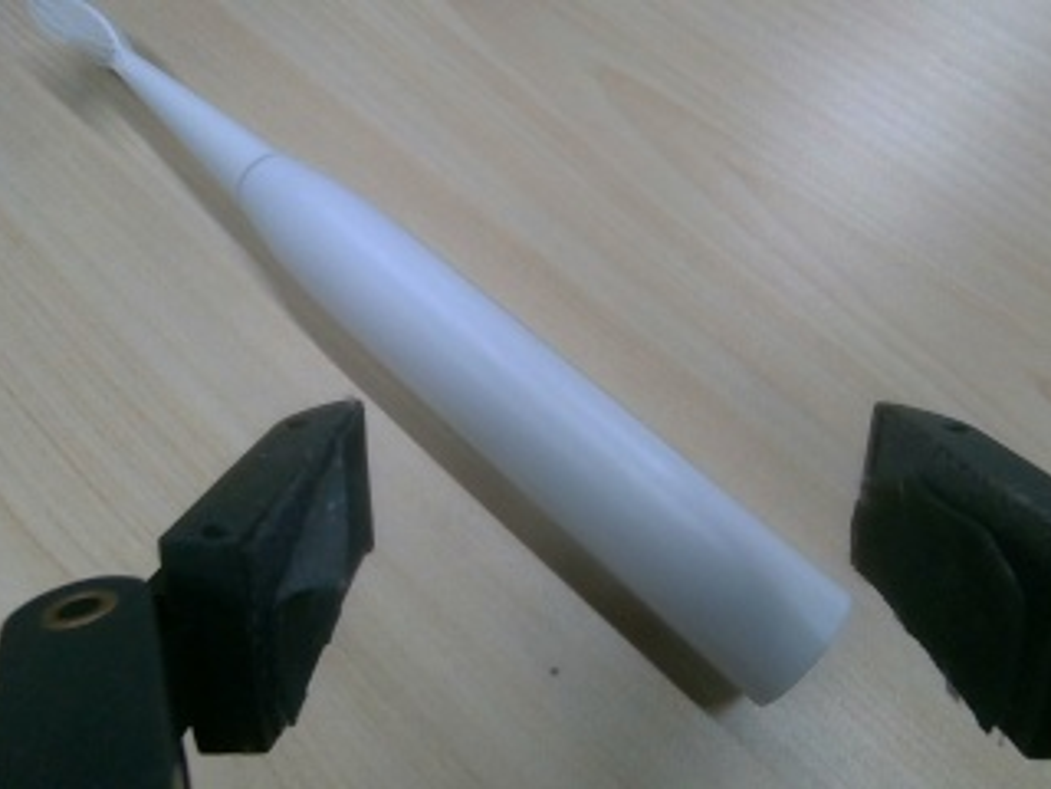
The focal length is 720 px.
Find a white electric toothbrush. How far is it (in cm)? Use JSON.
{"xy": [743, 599], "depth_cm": 12.4}
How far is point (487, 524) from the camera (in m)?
0.148
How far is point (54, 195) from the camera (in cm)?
17.2
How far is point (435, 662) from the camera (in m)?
0.135
